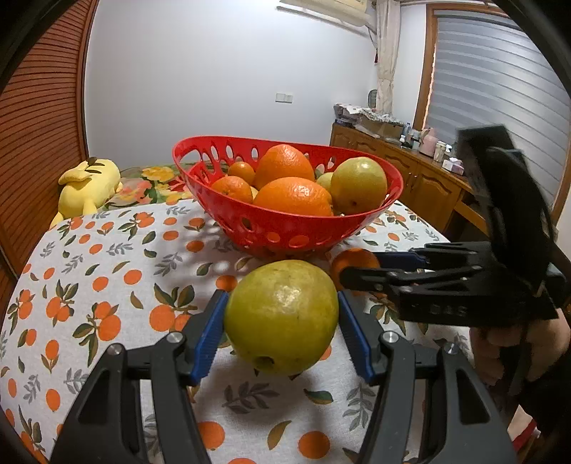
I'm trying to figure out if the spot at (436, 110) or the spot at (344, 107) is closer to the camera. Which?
the spot at (436, 110)
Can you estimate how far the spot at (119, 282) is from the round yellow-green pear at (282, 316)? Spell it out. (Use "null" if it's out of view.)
nineteen centimetres
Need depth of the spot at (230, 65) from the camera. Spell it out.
one hundred forty-five centimetres
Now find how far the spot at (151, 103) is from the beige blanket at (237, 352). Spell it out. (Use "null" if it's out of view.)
null
